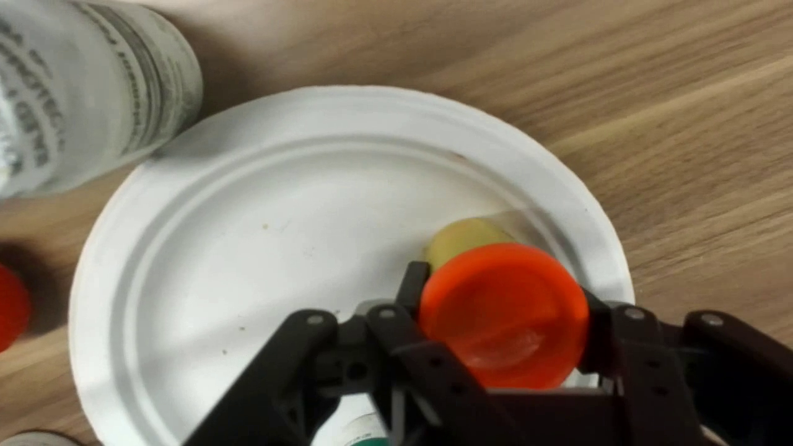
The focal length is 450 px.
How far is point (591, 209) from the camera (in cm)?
16.5
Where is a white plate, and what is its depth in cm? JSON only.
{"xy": [274, 222], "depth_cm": 17.1}
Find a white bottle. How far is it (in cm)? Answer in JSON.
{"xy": [100, 72], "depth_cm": 10.0}
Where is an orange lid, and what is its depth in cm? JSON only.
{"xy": [505, 308], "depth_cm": 13.6}
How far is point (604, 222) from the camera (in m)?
0.17
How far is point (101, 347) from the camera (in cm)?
17.3
